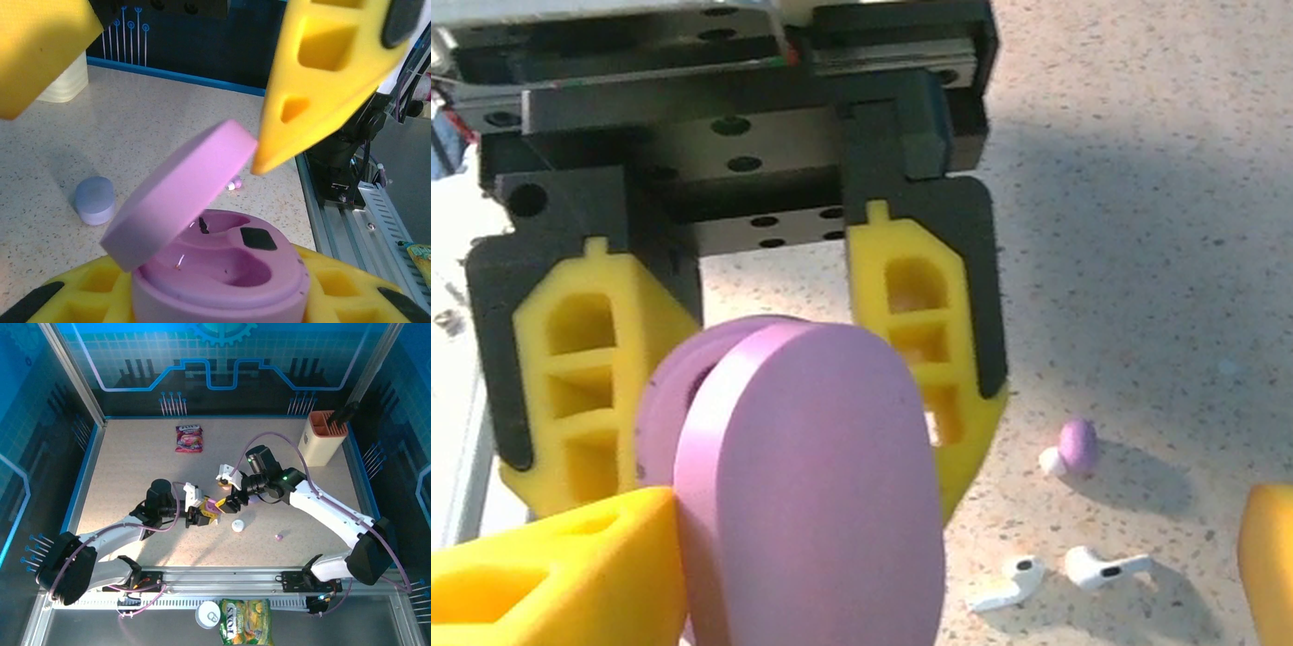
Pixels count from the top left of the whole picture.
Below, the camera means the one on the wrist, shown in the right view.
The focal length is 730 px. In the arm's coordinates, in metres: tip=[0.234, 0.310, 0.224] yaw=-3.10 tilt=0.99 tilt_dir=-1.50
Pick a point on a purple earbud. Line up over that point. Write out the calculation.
Purple earbud: at (1074, 446)
Going straight down, the gripper lands at: (991, 625)
Offset right in the image ≈ 0.036 m
Offset up in the image ≈ 0.064 m
Image right, in the arm's axes = (cos(yaw), sin(yaw)) = (cos(-3.10), sin(-3.10)) = (-0.999, -0.042)
Image up, in the arm's axes = (-sin(yaw), cos(yaw)) = (0.042, -0.999)
Move = offset right × image right + offset up × image up = 0.036 × (-0.999, -0.042) + 0.064 × (0.042, -0.999) = (-0.033, -0.065) m
Target = tip + move = (0.234, 0.310) + (-0.033, -0.065) = (0.201, 0.245) m
Distance to move = √((-0.033)² + (-0.065)²) = 0.073 m
Lined up to begin with (within 0.02 m)? 0.073 ≥ 0.02, so no
